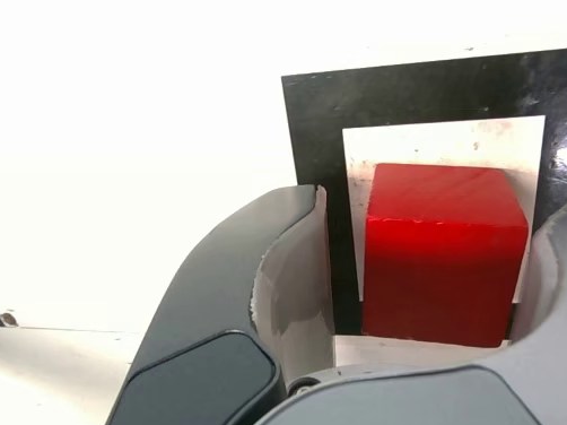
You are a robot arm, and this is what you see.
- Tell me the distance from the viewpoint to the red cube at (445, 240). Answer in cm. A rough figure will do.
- 11 cm.
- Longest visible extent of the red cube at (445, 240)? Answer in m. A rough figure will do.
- 0.05 m.
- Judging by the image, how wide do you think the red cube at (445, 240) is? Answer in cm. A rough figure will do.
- 4 cm.
